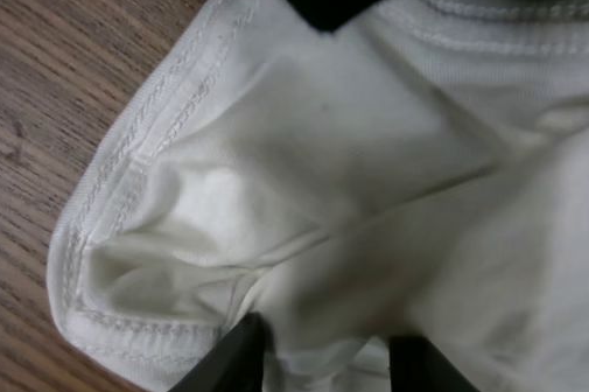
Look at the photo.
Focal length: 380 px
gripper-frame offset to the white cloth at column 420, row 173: right: 0.02 m, then up: 0.04 m, then forward: 0.01 m
